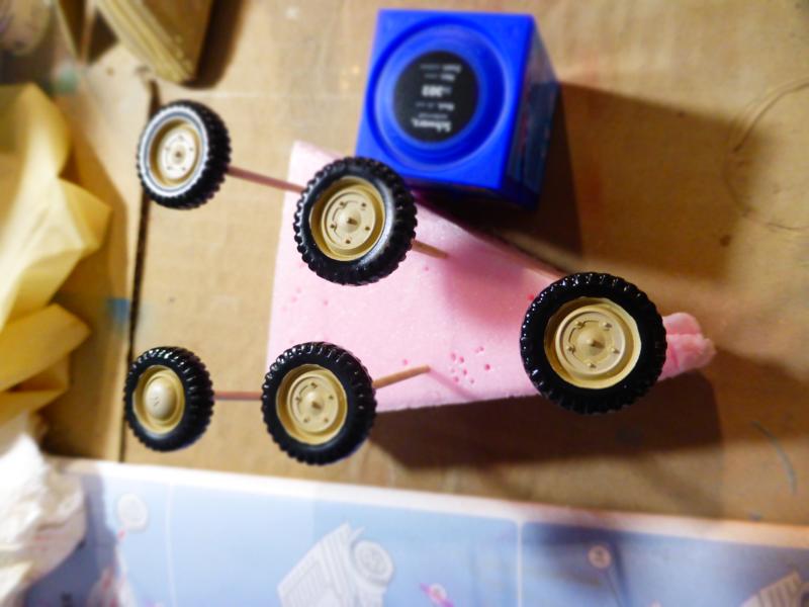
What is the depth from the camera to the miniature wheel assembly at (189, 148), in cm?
11.0
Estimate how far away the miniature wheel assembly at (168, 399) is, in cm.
11.3
